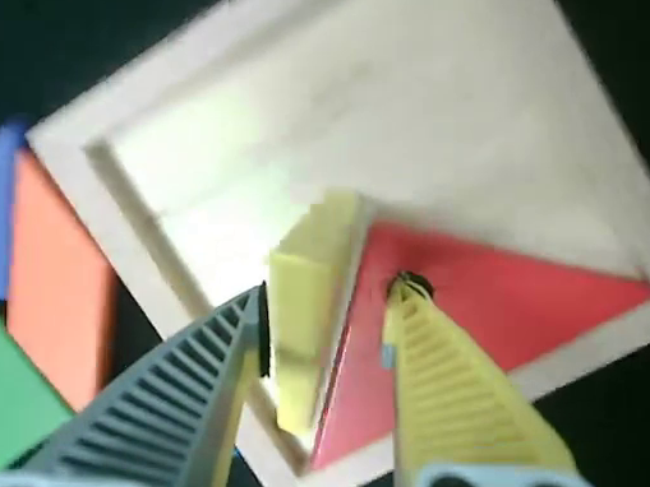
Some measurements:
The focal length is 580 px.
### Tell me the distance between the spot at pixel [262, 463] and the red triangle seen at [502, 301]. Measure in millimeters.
74

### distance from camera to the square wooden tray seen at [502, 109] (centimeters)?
13.2

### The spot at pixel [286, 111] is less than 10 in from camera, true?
yep

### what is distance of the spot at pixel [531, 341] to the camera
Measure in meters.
0.145

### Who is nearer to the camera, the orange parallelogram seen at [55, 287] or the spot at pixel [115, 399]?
spot at pixel [115, 399]

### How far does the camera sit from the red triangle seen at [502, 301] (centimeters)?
14.2

